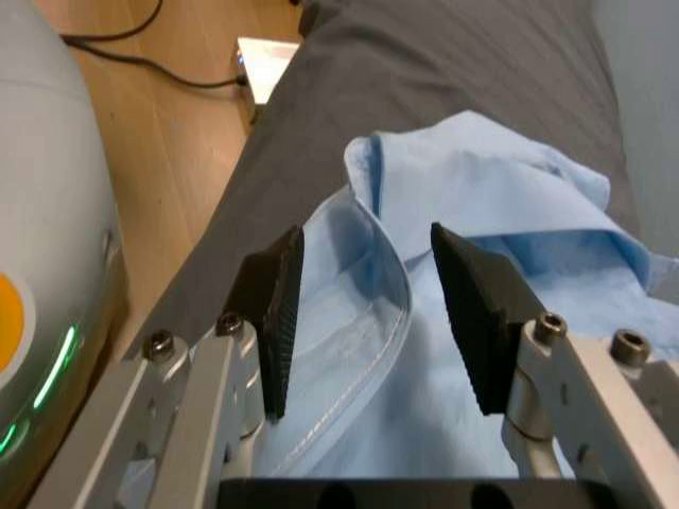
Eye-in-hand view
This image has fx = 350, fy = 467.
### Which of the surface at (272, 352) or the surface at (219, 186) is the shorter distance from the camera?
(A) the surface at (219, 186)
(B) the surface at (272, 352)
(B) the surface at (272, 352)

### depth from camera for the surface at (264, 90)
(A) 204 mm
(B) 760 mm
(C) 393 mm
(B) 760 mm

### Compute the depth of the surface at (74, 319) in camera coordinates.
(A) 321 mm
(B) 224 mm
(A) 321 mm

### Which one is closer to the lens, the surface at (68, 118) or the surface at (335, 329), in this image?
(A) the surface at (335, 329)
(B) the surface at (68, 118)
(A) the surface at (335, 329)

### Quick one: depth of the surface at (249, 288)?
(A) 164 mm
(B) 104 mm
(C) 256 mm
(B) 104 mm

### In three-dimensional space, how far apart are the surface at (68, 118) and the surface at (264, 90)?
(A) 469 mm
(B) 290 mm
(A) 469 mm

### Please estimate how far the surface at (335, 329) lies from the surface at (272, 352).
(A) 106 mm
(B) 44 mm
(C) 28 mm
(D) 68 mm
(D) 68 mm

